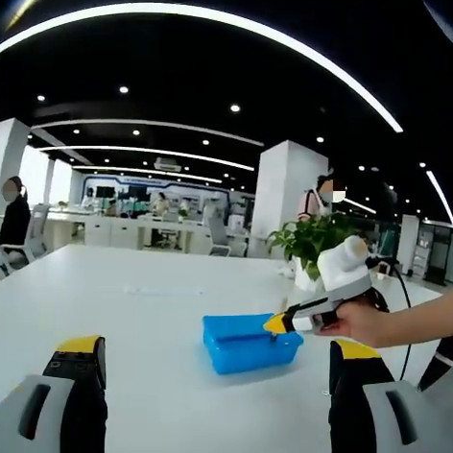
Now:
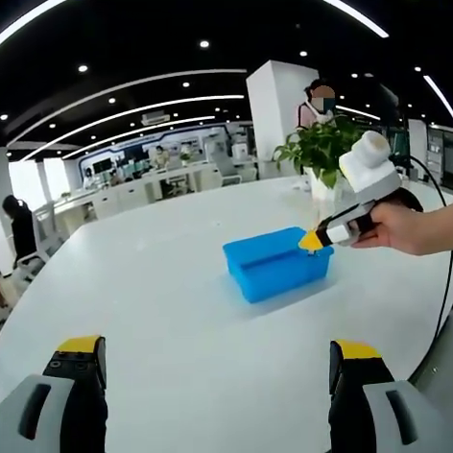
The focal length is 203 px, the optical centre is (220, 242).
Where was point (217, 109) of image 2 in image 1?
[226, 175]
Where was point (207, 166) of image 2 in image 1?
[201, 229]
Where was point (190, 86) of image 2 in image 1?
[208, 145]
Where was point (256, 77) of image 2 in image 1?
[271, 153]
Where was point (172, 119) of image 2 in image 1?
[182, 171]
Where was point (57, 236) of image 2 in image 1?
[41, 240]
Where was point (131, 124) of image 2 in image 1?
[144, 162]
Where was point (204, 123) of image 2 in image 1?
[210, 185]
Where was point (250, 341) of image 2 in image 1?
[213, 406]
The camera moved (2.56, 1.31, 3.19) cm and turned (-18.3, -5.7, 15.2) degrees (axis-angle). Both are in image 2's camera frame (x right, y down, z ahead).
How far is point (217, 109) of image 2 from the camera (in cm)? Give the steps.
In image 1: (226, 175)
Lens distortion: too large to triangulate
Depth ≈ 450.4 cm
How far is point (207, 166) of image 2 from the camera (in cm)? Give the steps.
In image 1: (201, 229)
Lens distortion: too large to triangulate
Depth ≈ 259.0 cm
